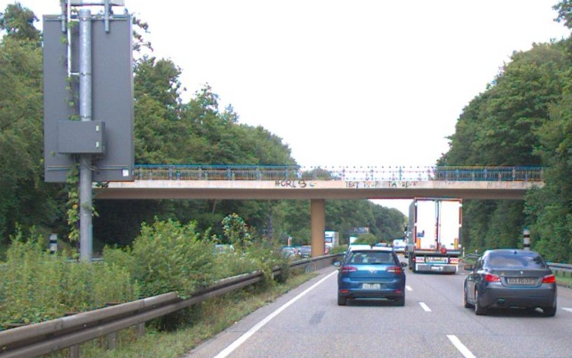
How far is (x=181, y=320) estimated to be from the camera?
62.1 ft

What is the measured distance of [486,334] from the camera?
19.3m

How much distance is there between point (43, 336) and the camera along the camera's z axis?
10.6 m

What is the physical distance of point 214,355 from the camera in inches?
609

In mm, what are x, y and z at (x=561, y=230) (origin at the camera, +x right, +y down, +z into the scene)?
(15614, 2782, 61983)

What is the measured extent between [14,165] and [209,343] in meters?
43.0

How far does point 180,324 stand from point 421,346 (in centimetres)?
472

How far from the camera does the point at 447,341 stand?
17937 mm

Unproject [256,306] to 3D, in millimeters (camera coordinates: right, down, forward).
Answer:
(-722, 2927, 26839)

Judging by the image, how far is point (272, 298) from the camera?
30.9m

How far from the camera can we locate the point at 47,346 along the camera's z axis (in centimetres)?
1062

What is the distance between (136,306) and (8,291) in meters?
1.80

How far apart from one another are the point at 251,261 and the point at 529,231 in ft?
154

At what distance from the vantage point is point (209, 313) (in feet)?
75.6

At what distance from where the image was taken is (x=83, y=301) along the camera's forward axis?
587 inches

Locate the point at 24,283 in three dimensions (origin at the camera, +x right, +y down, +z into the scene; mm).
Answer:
(-2936, 1122, 12738)
